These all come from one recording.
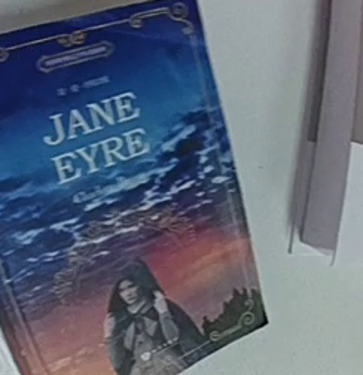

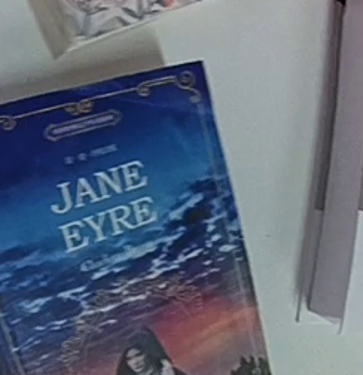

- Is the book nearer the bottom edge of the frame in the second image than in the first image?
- yes
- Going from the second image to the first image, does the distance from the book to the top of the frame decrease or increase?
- decrease
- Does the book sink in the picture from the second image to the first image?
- no
